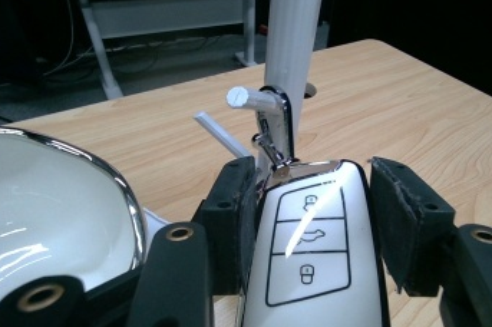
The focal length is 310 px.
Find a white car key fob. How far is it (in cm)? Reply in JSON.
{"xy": [314, 290], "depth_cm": 8.0}
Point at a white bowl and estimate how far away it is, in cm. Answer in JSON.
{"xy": [62, 223], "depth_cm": 19.0}
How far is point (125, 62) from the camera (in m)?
1.713
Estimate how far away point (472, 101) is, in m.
0.447
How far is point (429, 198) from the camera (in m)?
0.077
